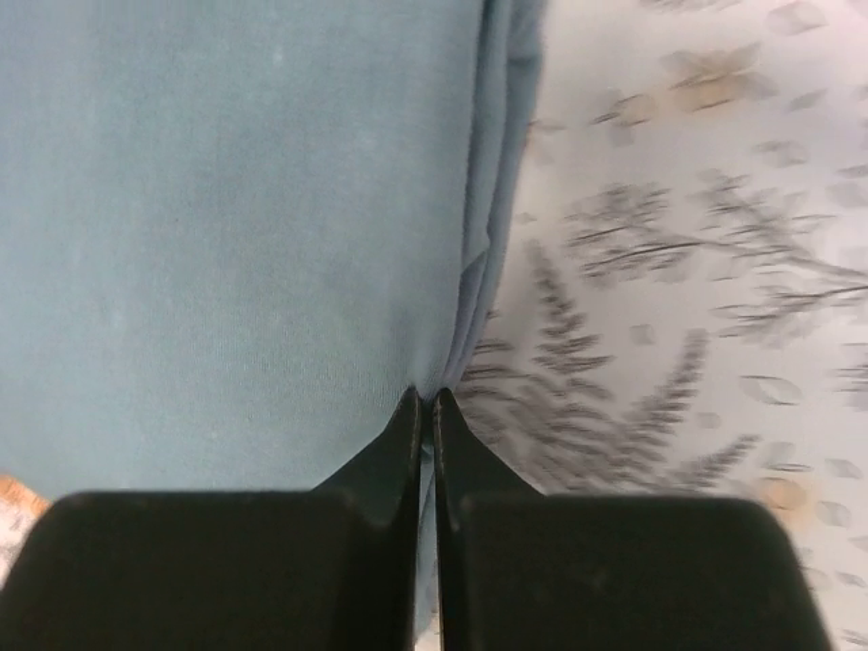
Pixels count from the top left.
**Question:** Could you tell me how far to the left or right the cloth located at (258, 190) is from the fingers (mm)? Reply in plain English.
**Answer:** Compared with the fingertips, the cloth located at (258, 190) sits off to the side by 47 mm left.

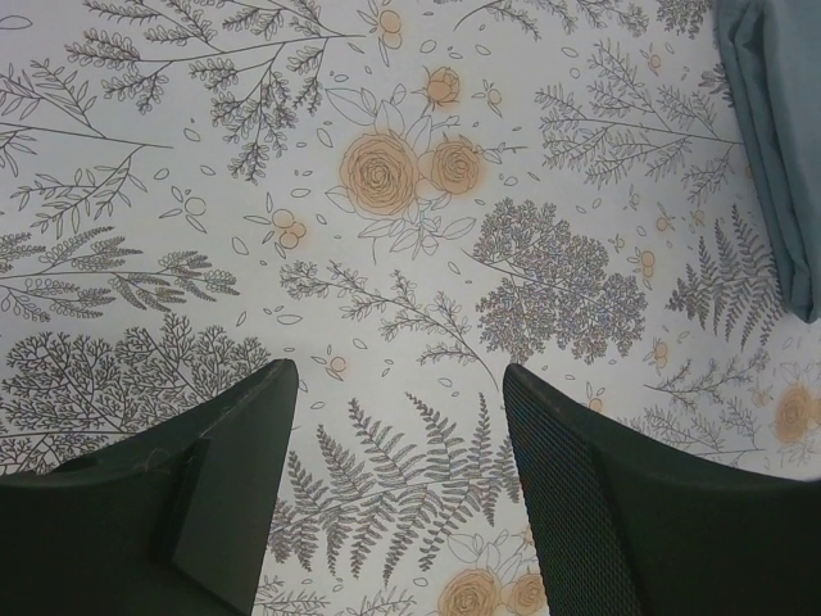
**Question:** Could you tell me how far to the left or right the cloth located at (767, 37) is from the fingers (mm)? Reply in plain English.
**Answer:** Compared with the fingertips, the cloth located at (767, 37) sits off to the side by 226 mm right.

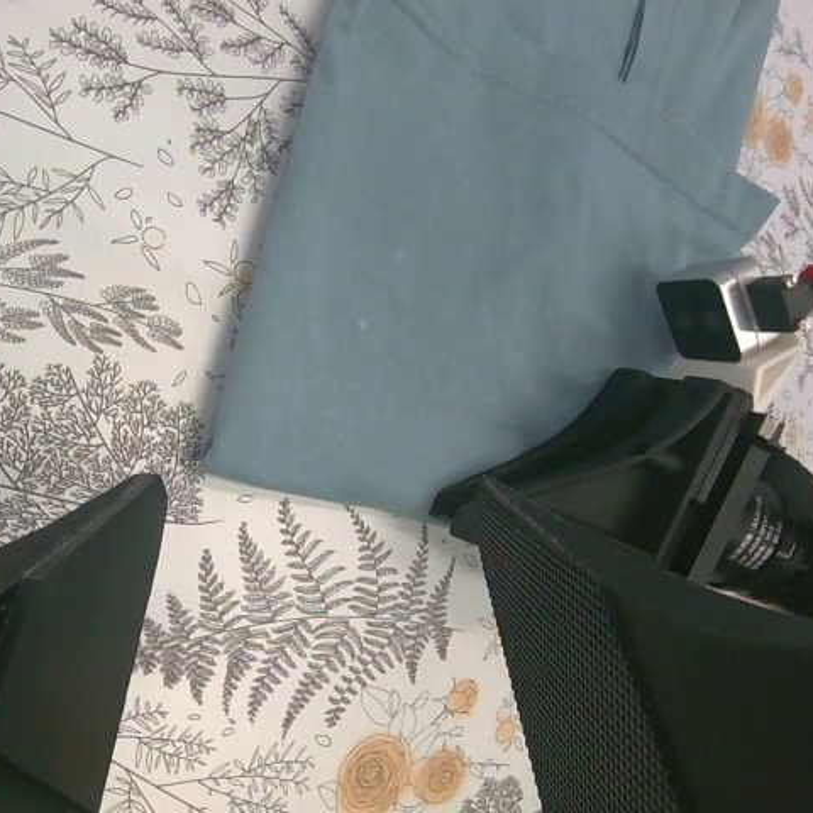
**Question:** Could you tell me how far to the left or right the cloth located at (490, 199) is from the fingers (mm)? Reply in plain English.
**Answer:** Compared with the fingertips, the cloth located at (490, 199) sits off to the side by 77 mm right.

